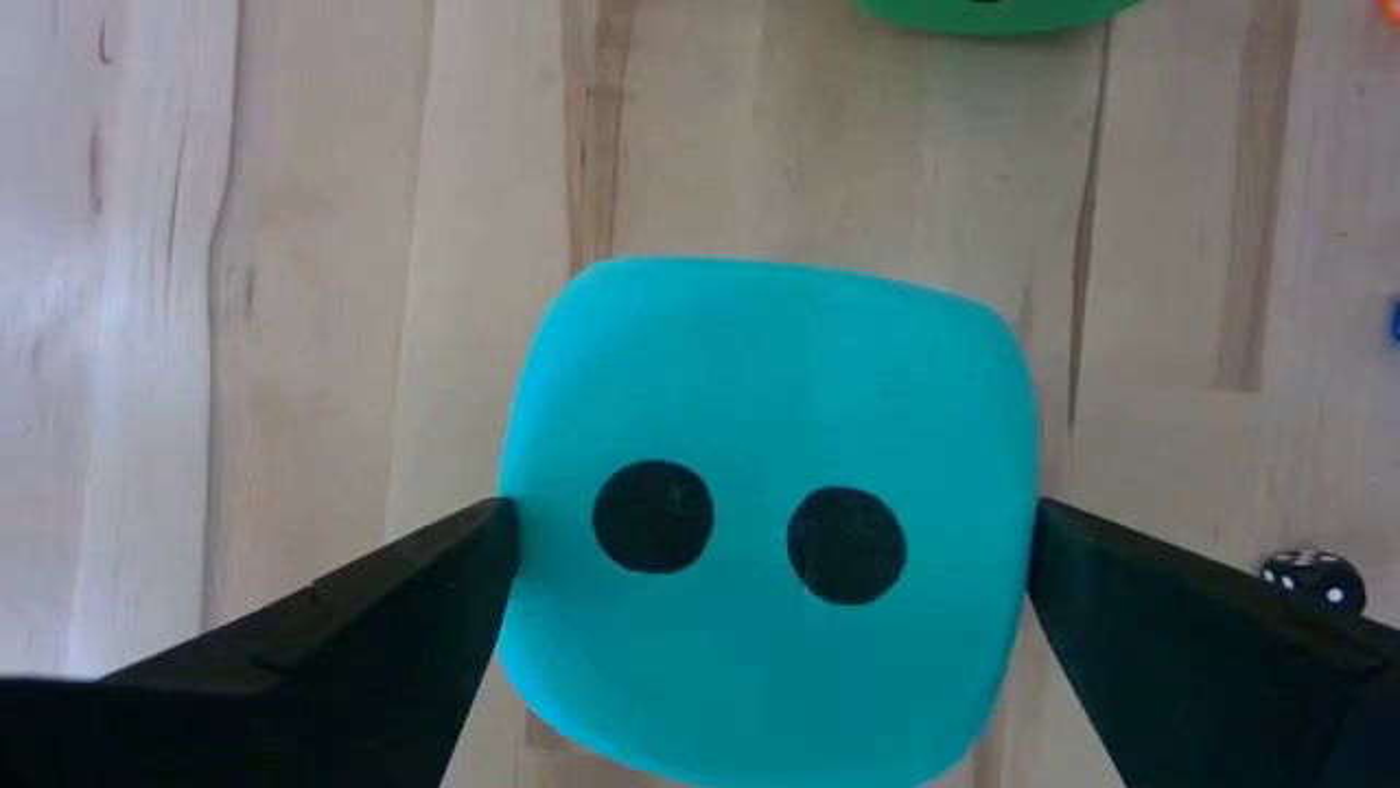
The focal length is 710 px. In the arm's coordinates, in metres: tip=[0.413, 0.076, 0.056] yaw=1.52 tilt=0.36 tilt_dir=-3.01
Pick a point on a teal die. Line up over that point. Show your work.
Teal die: pixel (764, 515)
Spot straight below the gripper: (771, 524)
Offset right in the image ~ -0.001 m
Offset up in the image ~ 0.002 m
Image right, in the arm's axes = (cos(yaw), sin(yaw)) = (cos(1.52), sin(1.52)) = (0.051, 0.999)
Image up, in the arm's axes = (-sin(yaw), cos(yaw)) = (-0.999, 0.051)
Move = offset right * image right + offset up * image up = -0.001 * (0.051, 0.999) + 0.002 * (-0.999, 0.051) = (-0.002, -0.001) m
Goal = tip + move = (0.413, 0.076) + (-0.002, -0.001) = (0.411, 0.075) m
Distance to move = sqrt((-0.002)**2 + (-0.001)**2) = 0.002 m
Lined up before moving (within 0.02 m)? 0.002 < 0.02, so yes
